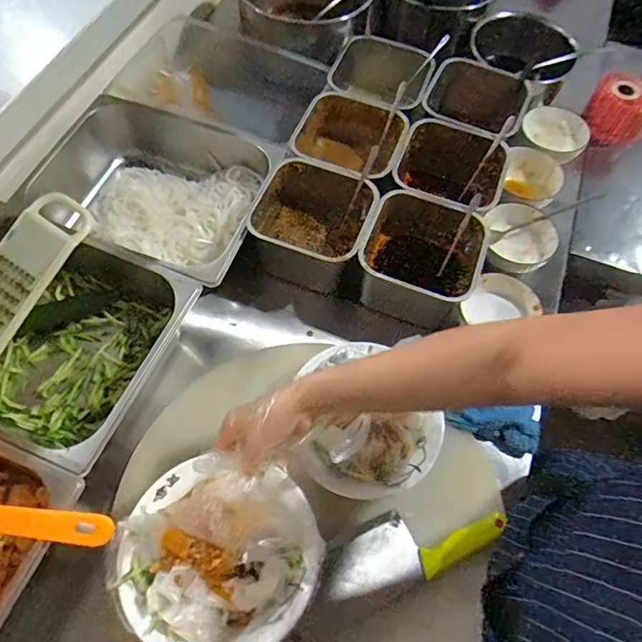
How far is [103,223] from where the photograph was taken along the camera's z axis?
73.6 centimetres

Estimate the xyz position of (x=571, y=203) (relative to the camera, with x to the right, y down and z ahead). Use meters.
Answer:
(0.402, -0.189, 0.789)

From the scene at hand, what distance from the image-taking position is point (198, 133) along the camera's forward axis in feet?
2.55

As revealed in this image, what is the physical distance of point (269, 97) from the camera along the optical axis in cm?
96.3

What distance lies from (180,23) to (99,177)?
0.33 meters

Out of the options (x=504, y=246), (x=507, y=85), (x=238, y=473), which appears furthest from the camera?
(x=507, y=85)

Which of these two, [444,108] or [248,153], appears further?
[444,108]

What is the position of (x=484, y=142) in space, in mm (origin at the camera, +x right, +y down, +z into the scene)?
(260, -284, 782)

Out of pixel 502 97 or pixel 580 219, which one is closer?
pixel 580 219

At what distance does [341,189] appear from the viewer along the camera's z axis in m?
0.74

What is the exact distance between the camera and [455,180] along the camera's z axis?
2.764 feet

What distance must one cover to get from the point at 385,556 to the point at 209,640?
0.717 ft

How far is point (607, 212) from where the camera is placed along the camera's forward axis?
32.49 inches

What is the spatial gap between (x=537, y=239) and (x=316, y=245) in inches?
13.75

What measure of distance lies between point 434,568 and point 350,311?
363 millimetres

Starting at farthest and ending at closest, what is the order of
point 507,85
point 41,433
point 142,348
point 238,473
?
point 507,85 → point 142,348 → point 41,433 → point 238,473

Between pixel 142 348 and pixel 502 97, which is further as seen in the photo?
pixel 502 97

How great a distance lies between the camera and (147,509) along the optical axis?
19.61 inches

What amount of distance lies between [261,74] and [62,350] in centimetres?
61.3

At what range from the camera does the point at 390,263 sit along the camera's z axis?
2.413 feet

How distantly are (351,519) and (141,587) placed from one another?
238mm

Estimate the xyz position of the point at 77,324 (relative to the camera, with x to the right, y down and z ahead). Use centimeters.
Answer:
(-34.3, 0.6, 69.4)

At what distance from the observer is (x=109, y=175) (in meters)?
0.84
